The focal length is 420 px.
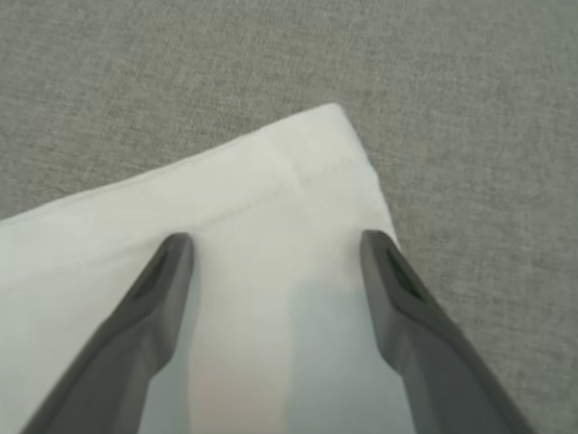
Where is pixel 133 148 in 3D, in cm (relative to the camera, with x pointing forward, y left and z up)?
(11.9, 4.5, 2.0)

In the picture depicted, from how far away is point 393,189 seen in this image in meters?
0.121

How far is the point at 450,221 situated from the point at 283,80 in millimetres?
65

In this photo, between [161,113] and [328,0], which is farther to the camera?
[328,0]

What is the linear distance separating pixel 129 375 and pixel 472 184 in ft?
0.337

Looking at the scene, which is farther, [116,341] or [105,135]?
[105,135]

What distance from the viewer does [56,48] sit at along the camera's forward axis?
12.9 cm

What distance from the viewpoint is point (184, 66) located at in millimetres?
131

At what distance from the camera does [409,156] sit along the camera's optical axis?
4.94 inches

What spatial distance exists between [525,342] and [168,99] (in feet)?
0.390

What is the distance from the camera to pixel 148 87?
0.127 meters

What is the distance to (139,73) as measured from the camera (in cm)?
12.8

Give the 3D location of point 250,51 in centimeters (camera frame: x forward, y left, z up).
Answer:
(13.6, 1.3, 5.4)

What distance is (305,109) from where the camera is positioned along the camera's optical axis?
12.8 centimetres

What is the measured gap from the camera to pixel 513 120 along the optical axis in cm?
13.4

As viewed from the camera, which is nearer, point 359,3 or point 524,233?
point 524,233

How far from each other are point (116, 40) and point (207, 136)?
0.048 metres

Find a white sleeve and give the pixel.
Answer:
(98, 262)
